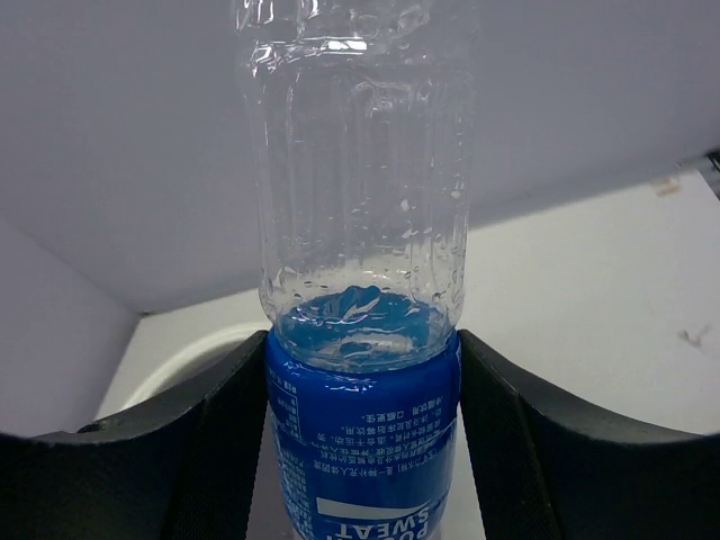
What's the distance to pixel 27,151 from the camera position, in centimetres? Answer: It's about 70.9cm away.
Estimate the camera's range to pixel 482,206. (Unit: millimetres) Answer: 728mm or so.
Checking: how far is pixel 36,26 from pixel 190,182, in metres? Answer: Estimated: 0.271m.
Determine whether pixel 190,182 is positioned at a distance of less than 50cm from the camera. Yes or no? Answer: no
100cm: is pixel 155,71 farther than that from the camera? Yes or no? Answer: no
